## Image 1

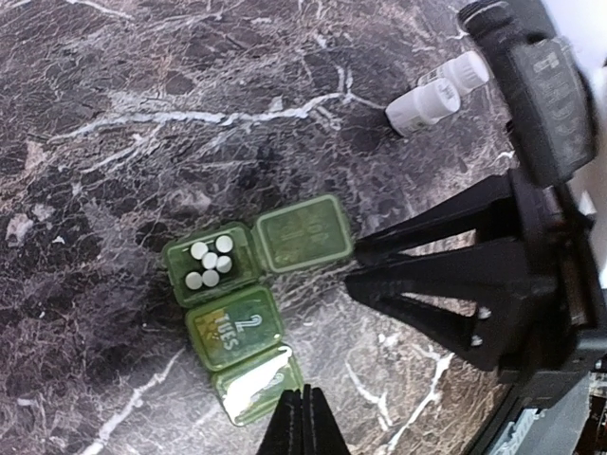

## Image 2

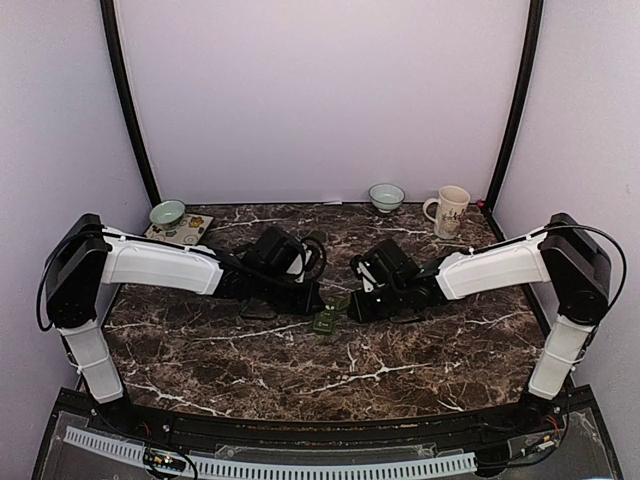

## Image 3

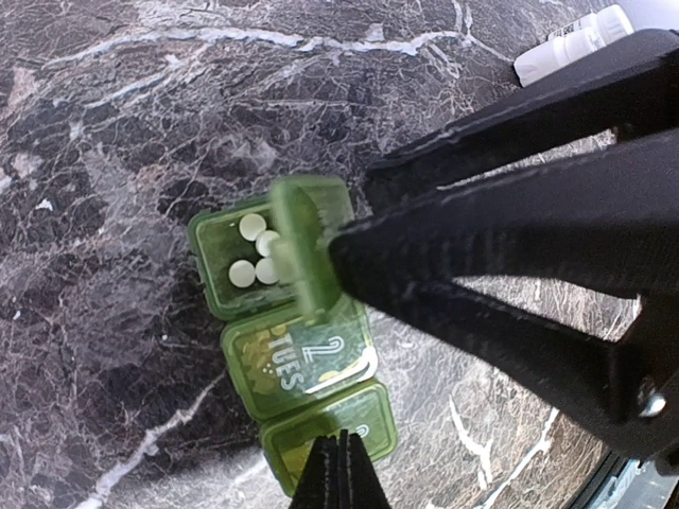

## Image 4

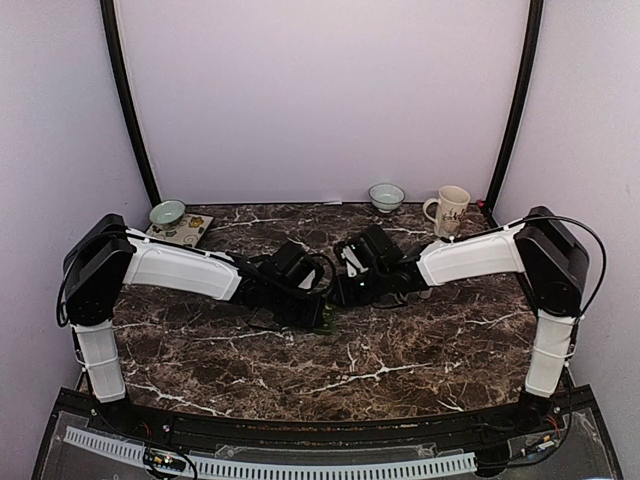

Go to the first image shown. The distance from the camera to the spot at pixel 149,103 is 150 mm.
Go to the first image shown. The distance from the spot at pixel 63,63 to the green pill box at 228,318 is 158 mm.
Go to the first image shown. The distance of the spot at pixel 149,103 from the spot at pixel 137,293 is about 96 mm.
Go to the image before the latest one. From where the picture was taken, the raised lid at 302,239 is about 76 mm away.
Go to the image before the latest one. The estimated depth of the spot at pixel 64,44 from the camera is 87 mm.
